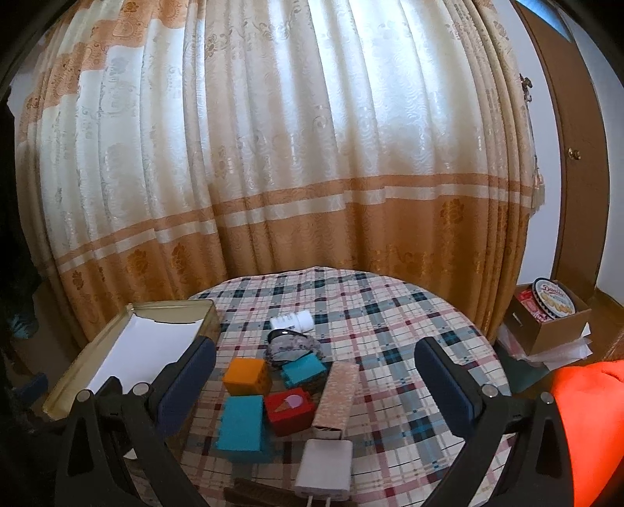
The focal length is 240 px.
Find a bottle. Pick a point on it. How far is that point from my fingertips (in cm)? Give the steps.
Where the fingertips would meet: pixel (316, 335), depth ≈ 12.9 cm
Bottle: pixel (293, 321), depth ≈ 31.9 cm
Forward = object depth - fingertip depth = 31.9 - 12.9 = 19.0 cm
Right of the fingertips ≈ -3.0 cm
Down from the fingertips ≈ 3.4 cm
Straight-line distance = √(forward² + right² + down²) = √(19.0² + (-3.0)² + 3.4²) = 19.5 cm
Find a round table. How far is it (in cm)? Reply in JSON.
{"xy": [409, 331], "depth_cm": 29.9}
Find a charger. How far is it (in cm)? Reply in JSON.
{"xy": [325, 468], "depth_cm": 13.4}
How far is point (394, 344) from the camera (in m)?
0.285
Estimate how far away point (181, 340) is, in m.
0.329
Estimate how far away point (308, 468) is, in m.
0.135
